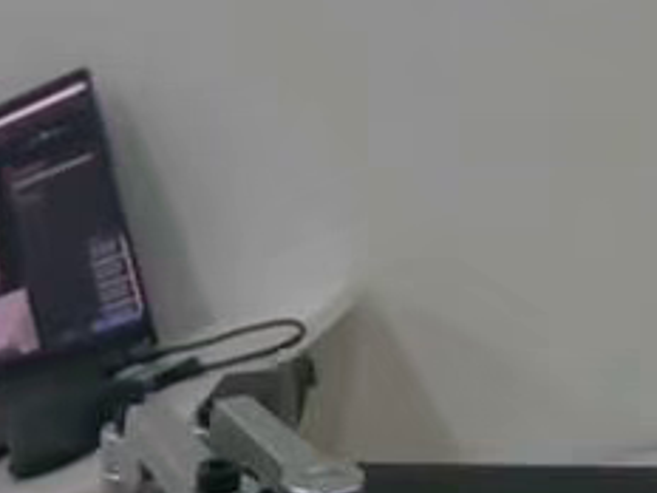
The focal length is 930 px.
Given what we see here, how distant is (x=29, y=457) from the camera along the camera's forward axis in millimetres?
615

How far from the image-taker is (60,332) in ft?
3.04

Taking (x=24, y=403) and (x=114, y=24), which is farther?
(x=114, y=24)

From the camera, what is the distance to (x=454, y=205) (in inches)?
30.28

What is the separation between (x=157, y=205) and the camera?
0.90 metres

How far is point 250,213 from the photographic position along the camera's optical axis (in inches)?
33.62

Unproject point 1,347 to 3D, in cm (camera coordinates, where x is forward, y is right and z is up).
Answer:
(96.1, -30.9, -9.3)

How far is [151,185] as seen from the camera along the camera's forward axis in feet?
2.93

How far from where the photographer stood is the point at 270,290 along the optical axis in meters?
0.86

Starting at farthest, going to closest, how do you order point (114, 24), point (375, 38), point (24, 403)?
point (114, 24)
point (375, 38)
point (24, 403)

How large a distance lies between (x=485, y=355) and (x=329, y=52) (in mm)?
287

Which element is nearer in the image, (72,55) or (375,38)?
(375,38)

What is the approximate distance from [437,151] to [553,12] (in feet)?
0.49

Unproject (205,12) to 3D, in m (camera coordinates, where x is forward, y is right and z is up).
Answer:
(0.828, -0.107, 0.206)

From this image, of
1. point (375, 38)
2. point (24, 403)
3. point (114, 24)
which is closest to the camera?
point (24, 403)

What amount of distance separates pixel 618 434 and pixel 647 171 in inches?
8.61

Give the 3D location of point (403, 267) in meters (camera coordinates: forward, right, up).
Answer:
(0.803, 0.066, -0.017)

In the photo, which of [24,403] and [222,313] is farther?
[222,313]

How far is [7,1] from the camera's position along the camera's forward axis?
91.6cm

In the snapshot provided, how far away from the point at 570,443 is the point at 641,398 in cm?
7.4

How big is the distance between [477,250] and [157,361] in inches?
10.80

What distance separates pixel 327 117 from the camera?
801 millimetres

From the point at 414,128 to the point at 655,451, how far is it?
1.065 ft
